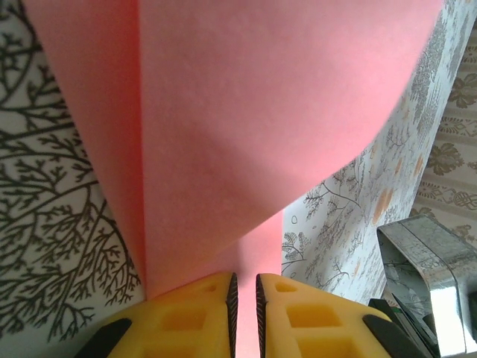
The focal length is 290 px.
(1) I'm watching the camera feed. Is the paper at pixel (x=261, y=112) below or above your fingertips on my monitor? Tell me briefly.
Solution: In the image, the paper at pixel (x=261, y=112) is above the fingertips.
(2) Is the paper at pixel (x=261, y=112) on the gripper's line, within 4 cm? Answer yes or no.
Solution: no
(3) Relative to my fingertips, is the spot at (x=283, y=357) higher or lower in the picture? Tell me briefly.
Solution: The spot at (x=283, y=357) is lower in the picture.
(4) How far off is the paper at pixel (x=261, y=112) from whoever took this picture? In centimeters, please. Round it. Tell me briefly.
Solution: The depth is 8 cm.
